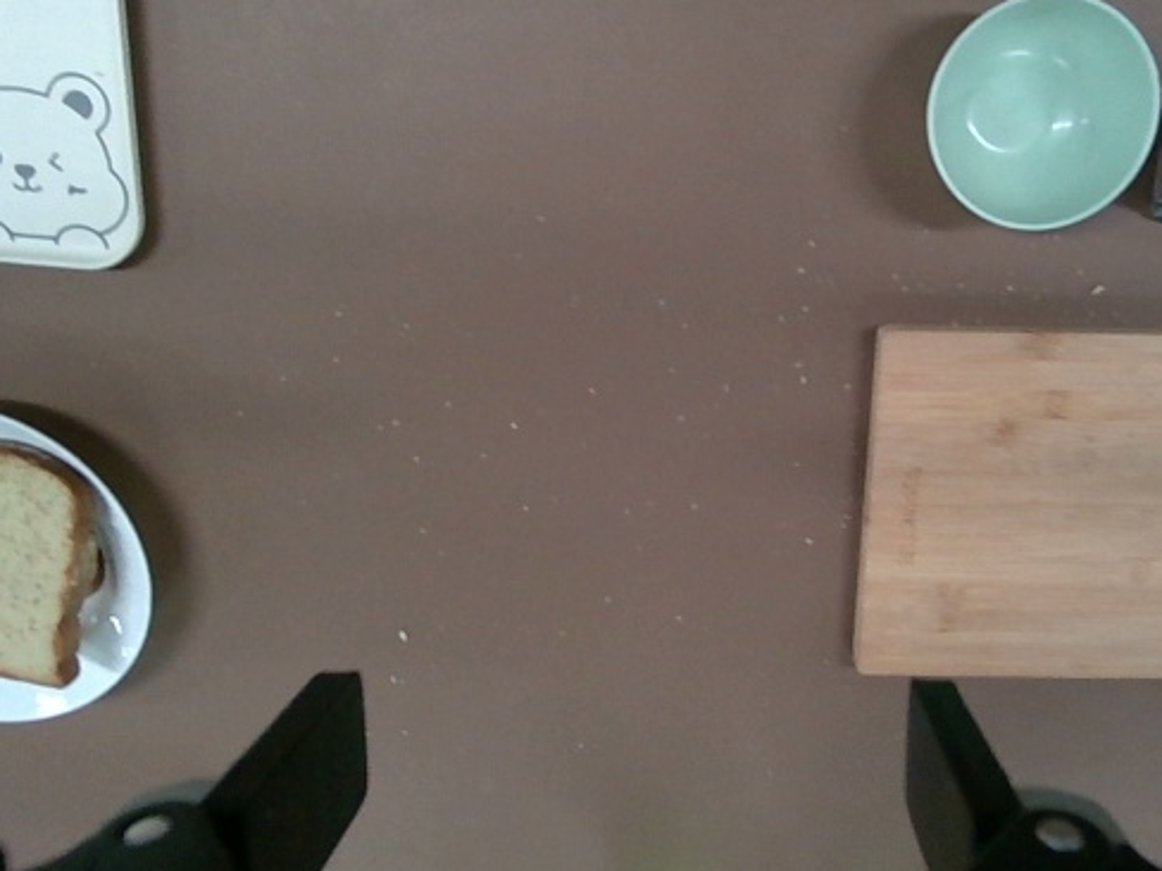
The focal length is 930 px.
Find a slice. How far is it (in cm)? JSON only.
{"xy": [15, 505], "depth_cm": 54.4}
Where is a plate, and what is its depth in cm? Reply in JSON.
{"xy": [115, 612], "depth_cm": 59.0}
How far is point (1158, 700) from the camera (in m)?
0.632
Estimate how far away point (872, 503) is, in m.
0.577
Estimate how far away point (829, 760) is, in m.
0.650
